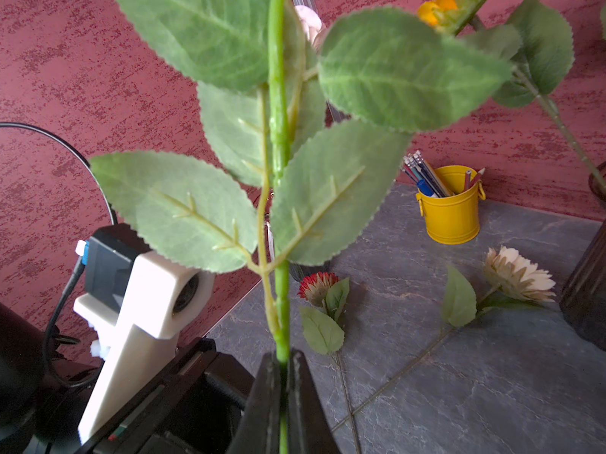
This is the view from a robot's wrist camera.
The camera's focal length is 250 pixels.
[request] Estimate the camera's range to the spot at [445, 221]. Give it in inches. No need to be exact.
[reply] approx. 20 in
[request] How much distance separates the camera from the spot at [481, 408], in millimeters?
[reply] approx. 355 mm
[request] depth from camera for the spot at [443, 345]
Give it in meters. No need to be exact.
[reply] approx. 0.42 m
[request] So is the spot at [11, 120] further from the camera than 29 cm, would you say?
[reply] yes
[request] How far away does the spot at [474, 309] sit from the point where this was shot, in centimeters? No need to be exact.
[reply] approx. 40 cm
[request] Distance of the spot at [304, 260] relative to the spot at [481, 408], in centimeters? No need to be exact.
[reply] approx. 41 cm
